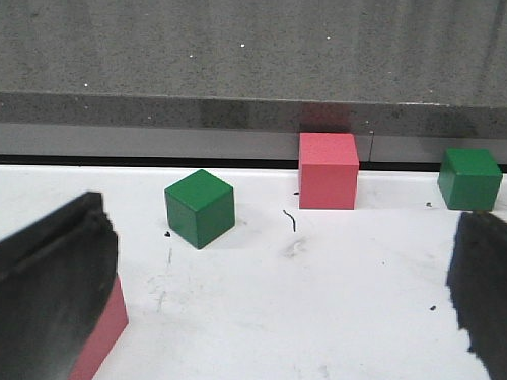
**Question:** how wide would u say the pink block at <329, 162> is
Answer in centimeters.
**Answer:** 5.9 cm.

